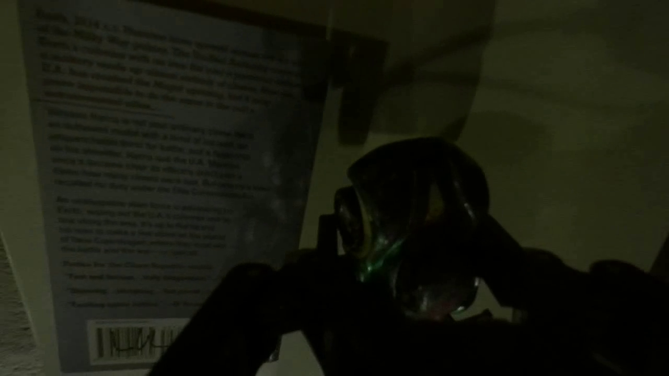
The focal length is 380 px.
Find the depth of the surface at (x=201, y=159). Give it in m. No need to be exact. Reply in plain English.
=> Seen from the camera, the surface at (x=201, y=159) lies at a depth of 0.15 meters.
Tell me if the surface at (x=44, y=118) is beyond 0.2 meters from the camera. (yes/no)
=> no
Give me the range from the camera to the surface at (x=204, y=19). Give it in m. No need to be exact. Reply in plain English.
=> The range from the camera to the surface at (x=204, y=19) is 0.13 meters.
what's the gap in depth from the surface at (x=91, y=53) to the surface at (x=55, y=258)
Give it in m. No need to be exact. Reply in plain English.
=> Compared with the surface at (x=91, y=53), the surface at (x=55, y=258) is farther from the lens by 0.03 meters.
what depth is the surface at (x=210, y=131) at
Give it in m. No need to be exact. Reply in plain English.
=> Measured from the camera, the surface at (x=210, y=131) is 0.15 meters away.
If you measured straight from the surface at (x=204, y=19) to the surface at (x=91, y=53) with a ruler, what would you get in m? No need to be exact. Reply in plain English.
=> The segment joining the surface at (x=204, y=19) and the surface at (x=91, y=53) has a length of 0.04 meters.
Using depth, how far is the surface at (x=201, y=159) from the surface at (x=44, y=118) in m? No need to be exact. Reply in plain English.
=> Straight-line distance, the surface at (x=201, y=159) to the surface at (x=44, y=118): 0.05 meters.
